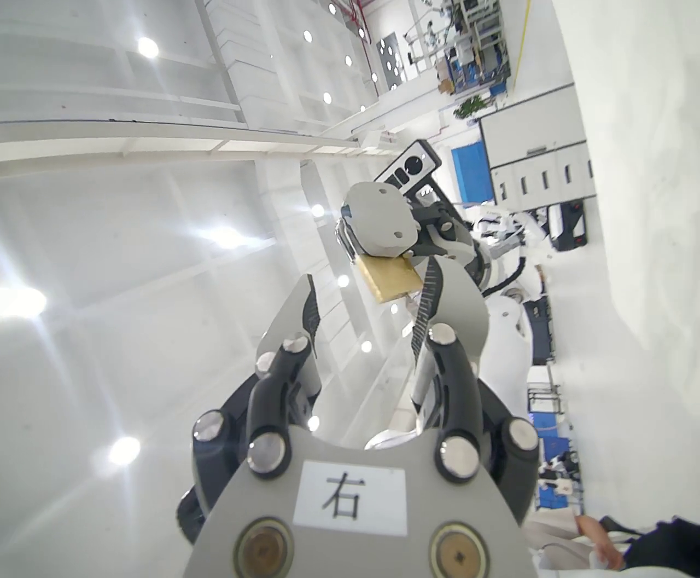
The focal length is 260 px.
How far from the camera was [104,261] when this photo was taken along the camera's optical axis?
2490 millimetres

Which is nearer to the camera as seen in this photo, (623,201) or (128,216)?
(623,201)

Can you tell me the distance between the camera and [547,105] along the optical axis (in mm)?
1564

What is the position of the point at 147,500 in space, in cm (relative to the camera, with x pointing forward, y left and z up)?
(240.8, 212.6, -229.8)

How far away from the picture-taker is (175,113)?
3.142 metres

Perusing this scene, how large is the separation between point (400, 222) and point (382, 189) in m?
0.034

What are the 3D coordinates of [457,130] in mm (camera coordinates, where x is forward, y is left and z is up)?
(5896, -2386, 3366)

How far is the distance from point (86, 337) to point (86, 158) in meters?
1.778

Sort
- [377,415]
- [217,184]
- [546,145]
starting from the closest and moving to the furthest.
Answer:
[546,145] → [217,184] → [377,415]

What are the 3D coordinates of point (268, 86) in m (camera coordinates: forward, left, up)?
(4.249, 1.447, 3.223)

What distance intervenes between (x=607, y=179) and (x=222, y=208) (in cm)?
398.9

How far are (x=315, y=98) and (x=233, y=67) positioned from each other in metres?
1.700

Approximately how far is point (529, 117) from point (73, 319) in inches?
160.18

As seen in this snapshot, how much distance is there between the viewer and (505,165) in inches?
70.62

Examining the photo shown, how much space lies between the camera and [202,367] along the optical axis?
3.062 m

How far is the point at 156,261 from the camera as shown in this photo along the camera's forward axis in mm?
2868

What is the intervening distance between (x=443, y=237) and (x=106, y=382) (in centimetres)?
344.4

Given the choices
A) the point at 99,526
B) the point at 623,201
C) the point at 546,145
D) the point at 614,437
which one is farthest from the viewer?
the point at 614,437

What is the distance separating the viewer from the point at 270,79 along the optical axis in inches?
169.94

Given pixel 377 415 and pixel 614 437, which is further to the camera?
pixel 377 415

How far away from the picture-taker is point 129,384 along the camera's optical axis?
2489mm

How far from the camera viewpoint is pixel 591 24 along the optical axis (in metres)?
0.273

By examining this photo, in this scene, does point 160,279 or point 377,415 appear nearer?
point 160,279
